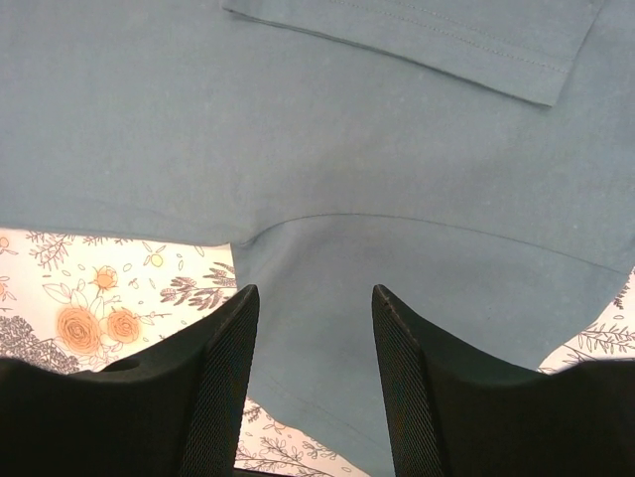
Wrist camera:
Prompt: Give the 3D distance separating pixel 360,129 and pixel 209,403. (Unit: cm) No need to be exact. Digits only.
Response: 18

Prompt: Tell me the distance from the viewpoint to pixel 432,49. (Unit: cm) No need to be exact. Digits only.
Response: 20

Prompt: Could you figure out which of pixel 360,129 and pixel 145,367 is farther away?
Response: pixel 360,129

Prompt: Camera-to-pixel 594,408 range? (Unit: cm) No need to be exact. Digits only.
Response: 3

Prompt: Tell me how far it is between pixel 594,408 and pixel 432,49. (Unit: cm) No need to be exact. Digits only.
Response: 21

Prompt: If I'm looking through this camera, how far away is pixel 232,188? (Unit: cm) No need to be exact. Digits only.
Response: 25

